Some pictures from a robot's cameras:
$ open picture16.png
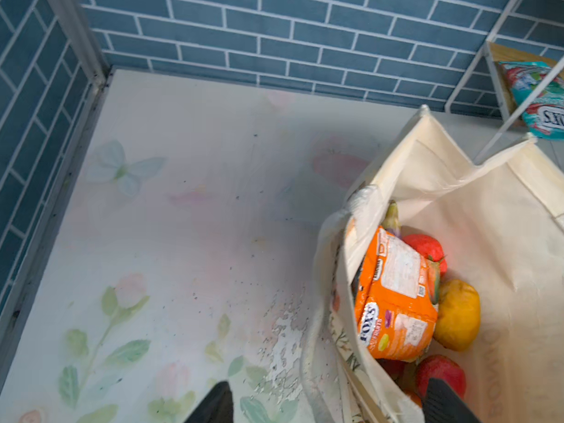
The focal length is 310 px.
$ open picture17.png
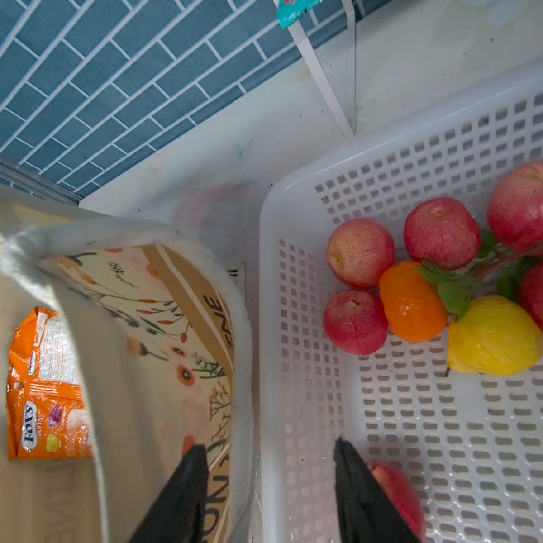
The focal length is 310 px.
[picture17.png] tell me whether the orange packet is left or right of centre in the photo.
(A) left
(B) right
(A)
